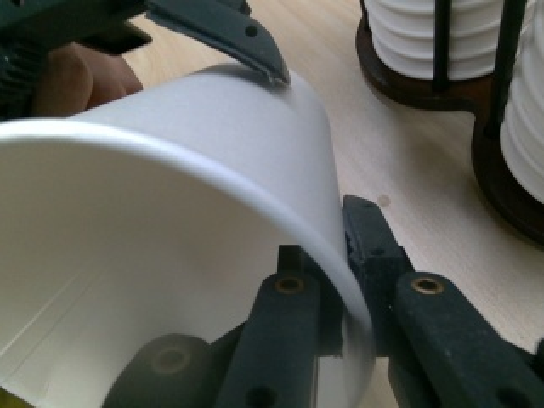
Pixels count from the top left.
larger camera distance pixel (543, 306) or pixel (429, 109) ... Pixel (429, 109).
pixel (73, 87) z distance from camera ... 6 in.
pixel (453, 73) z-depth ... 7 in.
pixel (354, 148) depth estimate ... 8 in.
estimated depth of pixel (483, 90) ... 7 in.
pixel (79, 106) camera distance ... 6 in.
